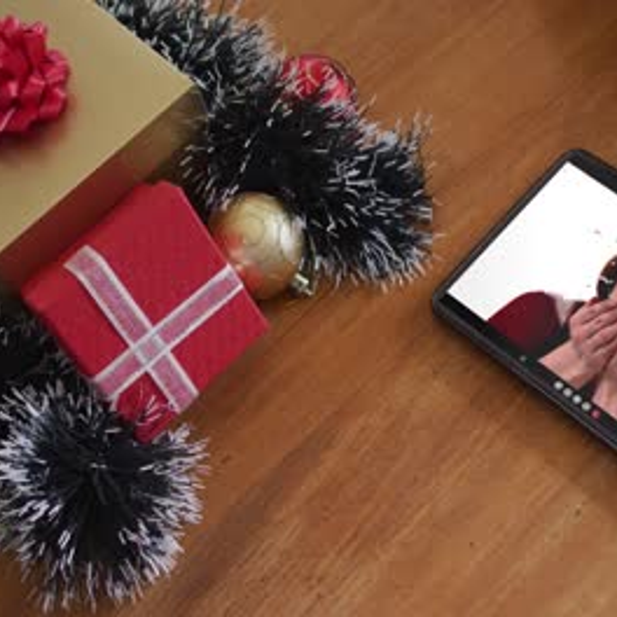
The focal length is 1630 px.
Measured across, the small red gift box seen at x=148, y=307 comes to 11.6 cm.
